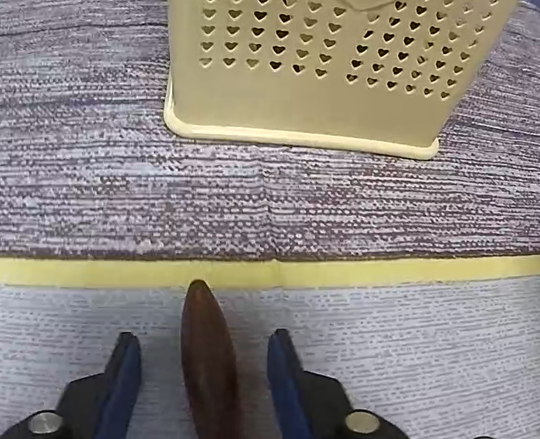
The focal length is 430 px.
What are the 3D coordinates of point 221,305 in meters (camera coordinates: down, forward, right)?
(0.028, 0.138, -0.015)

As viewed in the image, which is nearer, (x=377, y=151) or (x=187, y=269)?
(x=187, y=269)

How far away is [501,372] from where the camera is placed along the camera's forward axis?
142 millimetres

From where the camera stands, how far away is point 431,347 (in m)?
0.14

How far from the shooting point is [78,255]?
13.8cm

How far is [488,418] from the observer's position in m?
0.13

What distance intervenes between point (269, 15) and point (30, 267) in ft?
0.40

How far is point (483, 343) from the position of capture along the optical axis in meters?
0.15

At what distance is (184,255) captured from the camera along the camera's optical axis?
5.76 inches

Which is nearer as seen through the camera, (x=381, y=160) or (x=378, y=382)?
(x=378, y=382)

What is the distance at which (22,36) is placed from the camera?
0.21m

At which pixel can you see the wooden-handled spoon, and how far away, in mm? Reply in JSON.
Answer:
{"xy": [215, 414], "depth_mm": 109}

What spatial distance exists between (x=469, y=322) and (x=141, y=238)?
12.8 cm

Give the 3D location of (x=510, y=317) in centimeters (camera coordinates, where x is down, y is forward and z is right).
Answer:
(3.9, 15.6, 10.2)

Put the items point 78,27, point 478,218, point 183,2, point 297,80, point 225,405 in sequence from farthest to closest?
point 78,27
point 478,218
point 297,80
point 183,2
point 225,405

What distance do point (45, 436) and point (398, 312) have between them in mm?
122

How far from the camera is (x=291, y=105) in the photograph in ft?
0.57

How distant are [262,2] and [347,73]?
1.76 inches
